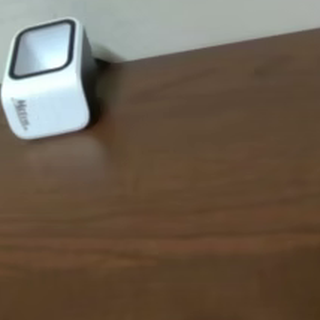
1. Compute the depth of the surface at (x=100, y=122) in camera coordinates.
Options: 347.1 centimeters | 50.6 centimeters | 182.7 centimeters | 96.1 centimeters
50.6 centimeters
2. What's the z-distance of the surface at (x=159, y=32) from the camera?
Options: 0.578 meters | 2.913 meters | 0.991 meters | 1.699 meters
0.578 meters
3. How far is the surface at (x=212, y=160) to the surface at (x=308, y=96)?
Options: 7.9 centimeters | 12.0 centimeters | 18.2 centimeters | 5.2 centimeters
12.0 centimeters
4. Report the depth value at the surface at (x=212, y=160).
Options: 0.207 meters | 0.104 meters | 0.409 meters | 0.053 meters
0.409 meters
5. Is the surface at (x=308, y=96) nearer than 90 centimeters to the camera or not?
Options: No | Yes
Yes
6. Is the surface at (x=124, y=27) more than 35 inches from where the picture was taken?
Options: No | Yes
No
